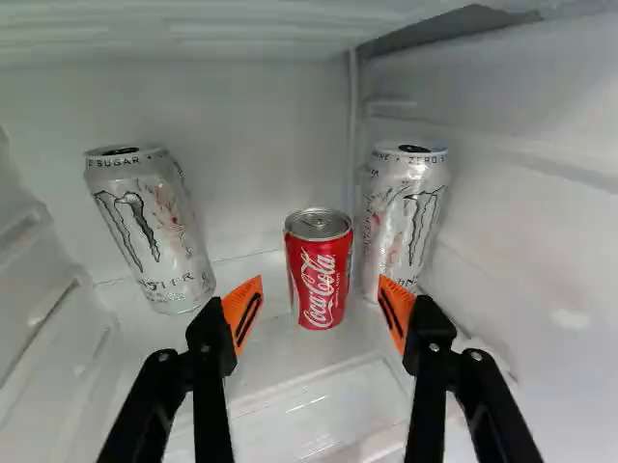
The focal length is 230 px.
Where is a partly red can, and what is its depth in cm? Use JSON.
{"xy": [319, 231], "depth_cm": 17.5}
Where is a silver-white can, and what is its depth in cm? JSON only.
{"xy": [407, 178], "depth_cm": 16.0}
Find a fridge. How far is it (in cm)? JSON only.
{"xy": [271, 98], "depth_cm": 25.9}
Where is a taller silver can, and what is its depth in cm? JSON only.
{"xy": [136, 180], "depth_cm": 16.4}
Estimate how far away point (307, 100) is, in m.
0.27
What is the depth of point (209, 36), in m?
0.14
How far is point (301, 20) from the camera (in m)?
0.12
